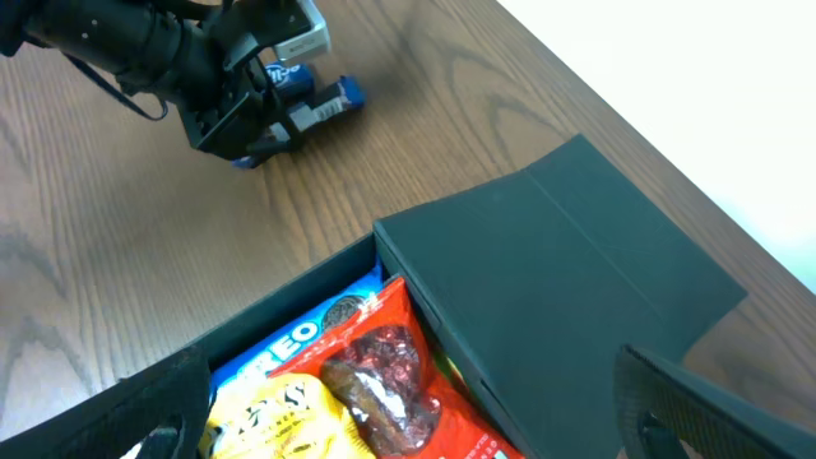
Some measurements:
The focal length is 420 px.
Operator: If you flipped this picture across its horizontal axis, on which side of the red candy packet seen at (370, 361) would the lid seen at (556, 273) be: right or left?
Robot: right
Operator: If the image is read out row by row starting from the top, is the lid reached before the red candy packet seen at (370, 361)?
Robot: yes
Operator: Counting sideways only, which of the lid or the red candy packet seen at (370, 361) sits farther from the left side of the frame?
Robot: the lid
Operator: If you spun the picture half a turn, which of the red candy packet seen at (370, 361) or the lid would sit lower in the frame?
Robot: the lid
